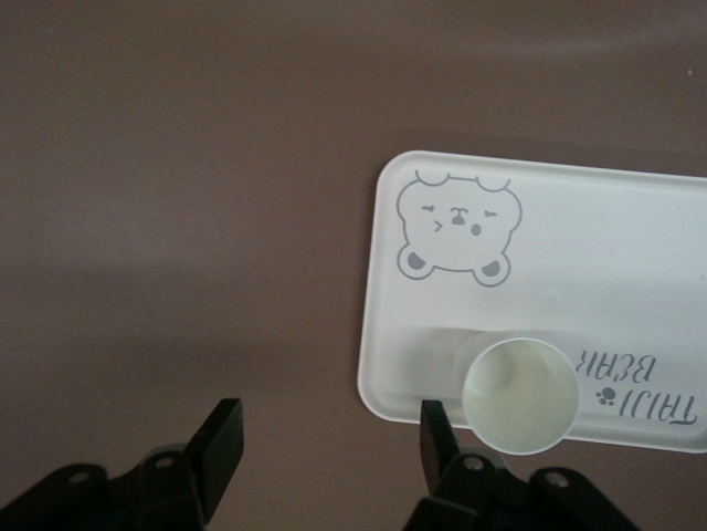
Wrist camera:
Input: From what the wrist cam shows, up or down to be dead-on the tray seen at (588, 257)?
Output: up
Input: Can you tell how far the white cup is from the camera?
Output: 0.355 metres
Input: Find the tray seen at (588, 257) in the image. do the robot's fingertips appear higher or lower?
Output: lower
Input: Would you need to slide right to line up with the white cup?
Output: yep
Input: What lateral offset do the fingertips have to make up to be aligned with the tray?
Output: 0.201 metres right
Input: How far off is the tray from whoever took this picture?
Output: 0.351 metres
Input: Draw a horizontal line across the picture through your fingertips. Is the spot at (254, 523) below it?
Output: yep
